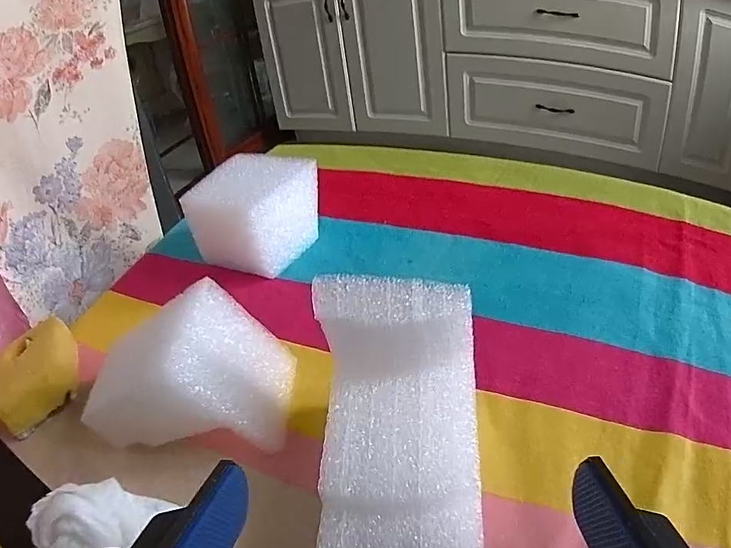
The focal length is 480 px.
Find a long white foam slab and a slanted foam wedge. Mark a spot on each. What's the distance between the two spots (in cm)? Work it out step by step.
Long white foam slab: at (398, 428), depth ≈ 15.6 cm
Slanted foam wedge: at (191, 369), depth ≈ 16.1 cm
Difference across the image ≈ 7.8 cm
Depth difference = 16.1 − 15.6 = 0.5 cm
Straight-line distance = √(difference across the image² + depth difference²) = √(7.8² + 0.5²) = 7.8 cm
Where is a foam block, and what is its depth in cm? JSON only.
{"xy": [255, 215], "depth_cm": 24.5}
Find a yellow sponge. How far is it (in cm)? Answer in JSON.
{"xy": [25, 386], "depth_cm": 19.4}
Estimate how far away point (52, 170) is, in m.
0.423
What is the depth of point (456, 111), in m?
1.513
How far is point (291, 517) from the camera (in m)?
0.170
